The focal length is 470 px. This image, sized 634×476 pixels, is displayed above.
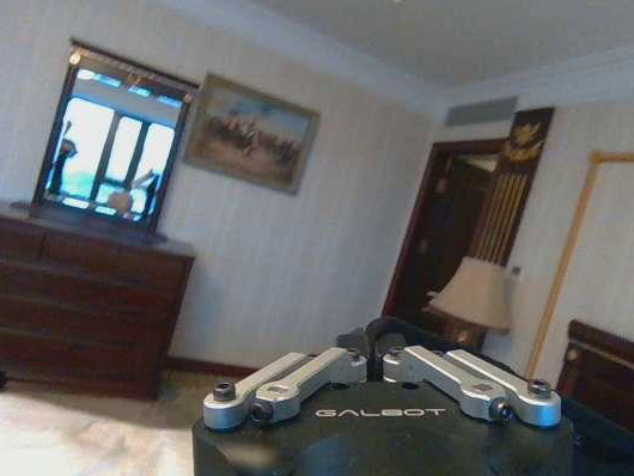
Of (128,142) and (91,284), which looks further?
(128,142)

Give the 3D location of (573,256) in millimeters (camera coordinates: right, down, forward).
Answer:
(1249, 90, 2225)

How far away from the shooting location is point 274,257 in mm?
3414

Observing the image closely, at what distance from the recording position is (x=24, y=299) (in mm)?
2503

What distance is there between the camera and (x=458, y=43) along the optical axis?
2.735m

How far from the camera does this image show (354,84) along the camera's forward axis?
11.200 feet

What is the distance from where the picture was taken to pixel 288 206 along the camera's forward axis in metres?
3.390

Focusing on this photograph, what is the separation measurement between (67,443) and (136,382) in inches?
66.25

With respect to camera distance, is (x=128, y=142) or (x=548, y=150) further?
(x=128, y=142)

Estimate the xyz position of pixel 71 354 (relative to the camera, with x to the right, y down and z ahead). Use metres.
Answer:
(-1.332, 0.633, 2.620)

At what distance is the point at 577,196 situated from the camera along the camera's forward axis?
2.289 metres

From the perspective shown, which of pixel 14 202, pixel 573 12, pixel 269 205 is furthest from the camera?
pixel 269 205

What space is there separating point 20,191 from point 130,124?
740mm

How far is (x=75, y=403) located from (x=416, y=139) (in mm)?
2853

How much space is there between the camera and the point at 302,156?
335.9 cm

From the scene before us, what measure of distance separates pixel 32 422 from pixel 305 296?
2.403 metres

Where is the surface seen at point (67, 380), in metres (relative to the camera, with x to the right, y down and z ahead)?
(-1.359, 0.781, 2.637)

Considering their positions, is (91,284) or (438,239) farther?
(438,239)

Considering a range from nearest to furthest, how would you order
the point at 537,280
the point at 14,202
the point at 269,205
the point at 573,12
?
1. the point at 573,12
2. the point at 537,280
3. the point at 14,202
4. the point at 269,205

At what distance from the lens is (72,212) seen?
289.1 centimetres

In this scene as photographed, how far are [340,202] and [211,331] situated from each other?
1308 mm

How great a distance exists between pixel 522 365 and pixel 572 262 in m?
0.575

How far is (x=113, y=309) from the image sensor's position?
2.647m
